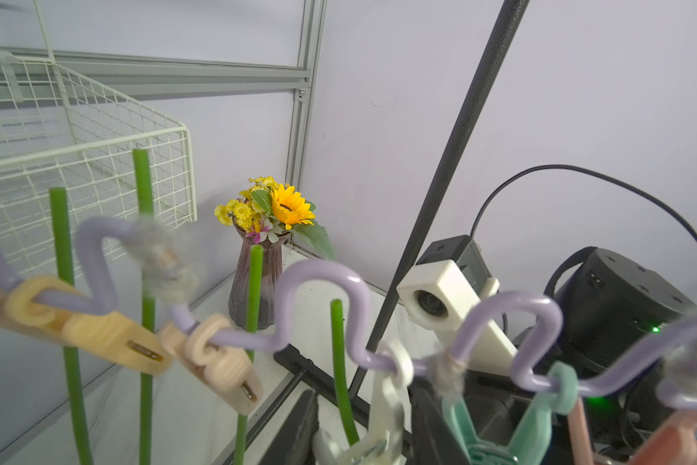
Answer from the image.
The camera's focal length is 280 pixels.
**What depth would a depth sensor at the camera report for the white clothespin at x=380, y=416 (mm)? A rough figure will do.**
82 mm

